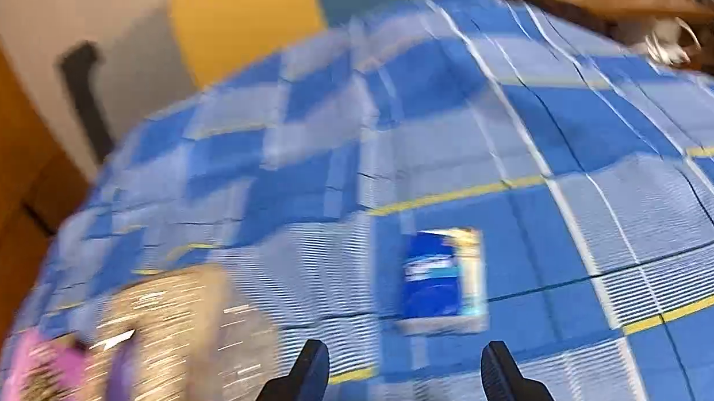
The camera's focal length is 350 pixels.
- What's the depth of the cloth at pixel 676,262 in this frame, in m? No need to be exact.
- I'd estimate 0.21 m.
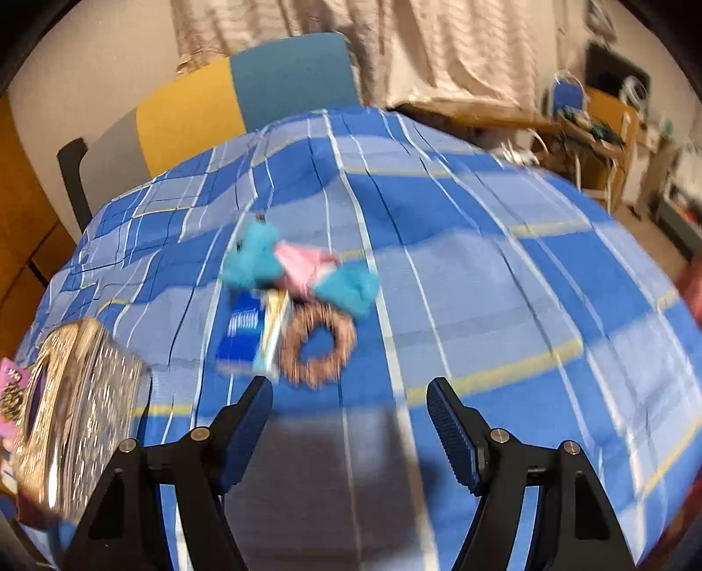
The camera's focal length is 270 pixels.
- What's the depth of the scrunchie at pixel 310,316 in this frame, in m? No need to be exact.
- I'd estimate 0.22 m.
